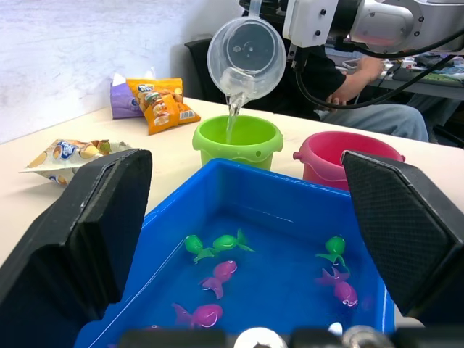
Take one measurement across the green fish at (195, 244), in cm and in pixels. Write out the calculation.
Real size ≈ 2.6 cm
Endpoints: (190, 236), (204, 258)
Size in the image = √((204 - 190)² + (258 - 236)²) = 26 px
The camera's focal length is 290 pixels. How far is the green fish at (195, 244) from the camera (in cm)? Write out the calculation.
Depth = focal length × real size / size in the image = 290 × 2.6 / 26 = 29.0 cm
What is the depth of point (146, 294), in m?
0.244
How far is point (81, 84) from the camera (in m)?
0.675
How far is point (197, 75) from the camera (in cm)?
99.3
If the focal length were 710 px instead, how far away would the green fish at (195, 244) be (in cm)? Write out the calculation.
Depth = focal length × real size / size in the image = 710 × 2.6 / 26 = 71.0 cm
